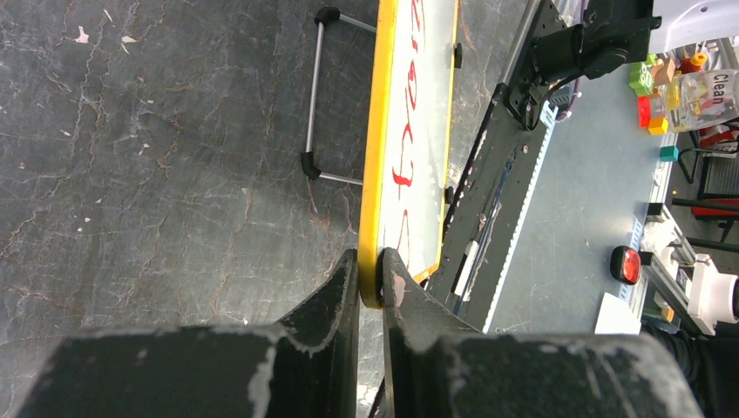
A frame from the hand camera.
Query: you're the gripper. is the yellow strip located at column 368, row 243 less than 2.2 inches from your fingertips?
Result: Yes.
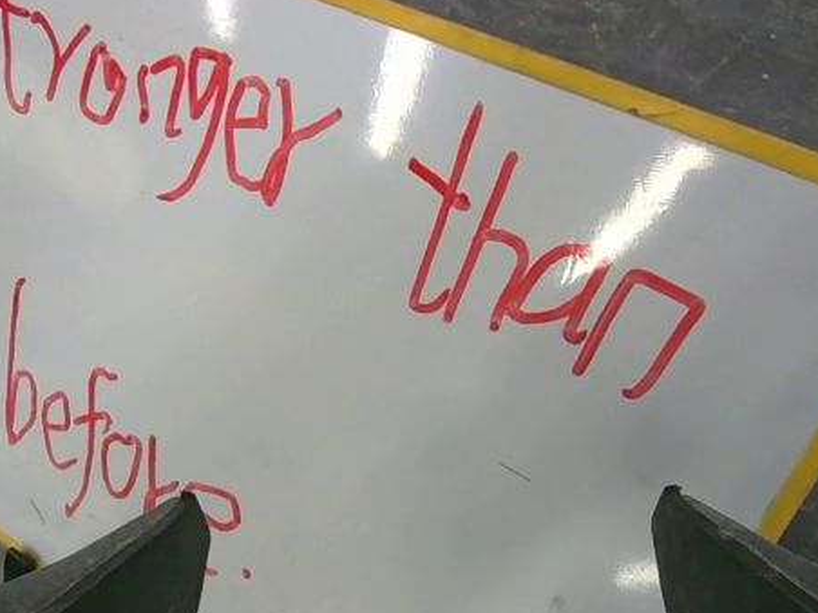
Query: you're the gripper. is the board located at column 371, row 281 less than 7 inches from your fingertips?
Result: Yes.
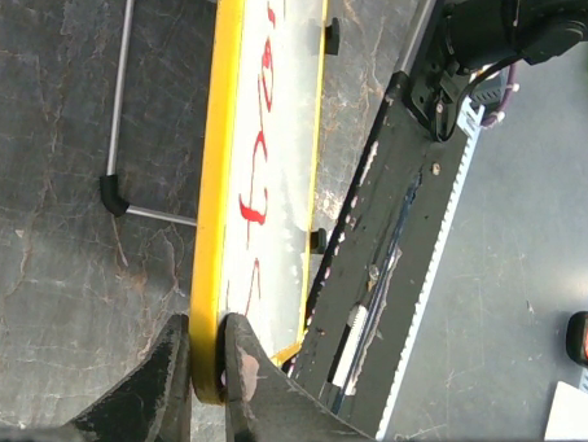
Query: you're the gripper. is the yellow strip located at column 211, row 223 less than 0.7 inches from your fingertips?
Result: No.
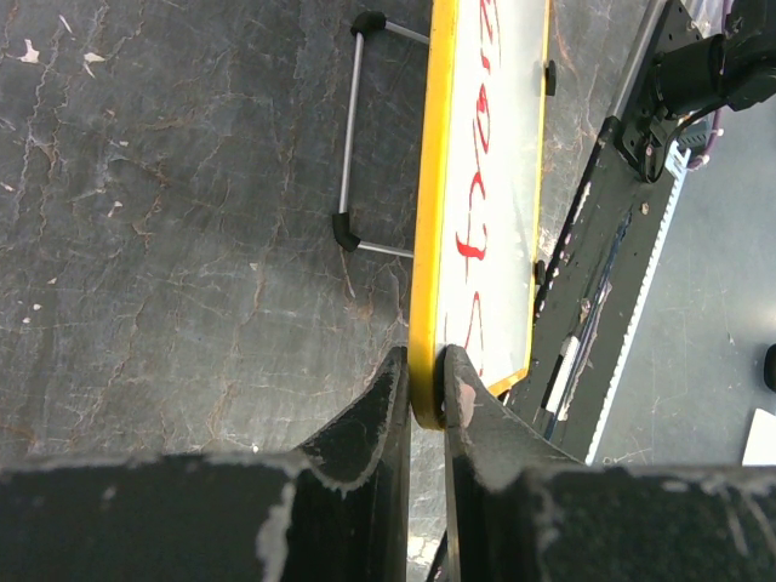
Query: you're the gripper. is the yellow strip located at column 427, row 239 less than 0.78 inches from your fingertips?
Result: No.
